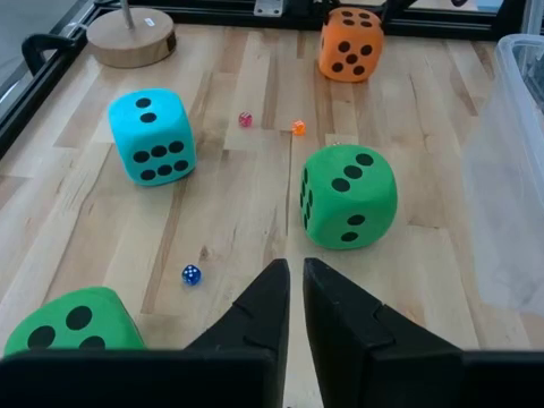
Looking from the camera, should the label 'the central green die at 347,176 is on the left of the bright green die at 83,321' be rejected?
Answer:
Yes.
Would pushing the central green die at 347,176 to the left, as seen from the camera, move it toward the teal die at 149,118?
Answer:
Yes.
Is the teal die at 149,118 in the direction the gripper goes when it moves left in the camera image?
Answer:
Yes.
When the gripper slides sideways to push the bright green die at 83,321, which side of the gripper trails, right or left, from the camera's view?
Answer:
Right.
